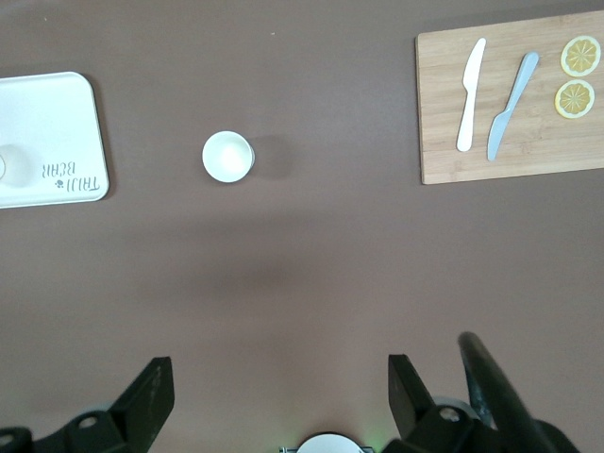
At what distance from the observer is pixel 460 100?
587 mm

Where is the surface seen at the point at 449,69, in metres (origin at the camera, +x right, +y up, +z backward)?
(0.233, 0.254, -0.580)

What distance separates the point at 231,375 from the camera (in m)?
0.717

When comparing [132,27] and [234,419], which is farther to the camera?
[234,419]

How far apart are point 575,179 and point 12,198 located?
1.000 meters

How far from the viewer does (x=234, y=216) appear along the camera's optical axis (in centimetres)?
65.7

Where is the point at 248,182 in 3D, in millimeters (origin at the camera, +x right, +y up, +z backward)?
(-97, 80, -644)

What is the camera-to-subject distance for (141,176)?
0.652 metres

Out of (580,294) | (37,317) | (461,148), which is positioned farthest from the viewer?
(37,317)

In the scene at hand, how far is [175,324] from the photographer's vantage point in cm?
70.3

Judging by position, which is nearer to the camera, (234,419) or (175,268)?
(175,268)

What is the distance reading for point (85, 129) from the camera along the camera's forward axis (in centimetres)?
63.8

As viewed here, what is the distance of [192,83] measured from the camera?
618 millimetres

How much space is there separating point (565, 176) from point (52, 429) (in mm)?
1109

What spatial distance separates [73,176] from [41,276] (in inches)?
8.42

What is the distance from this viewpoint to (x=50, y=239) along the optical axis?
0.683 metres

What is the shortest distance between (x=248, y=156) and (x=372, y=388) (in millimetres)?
497
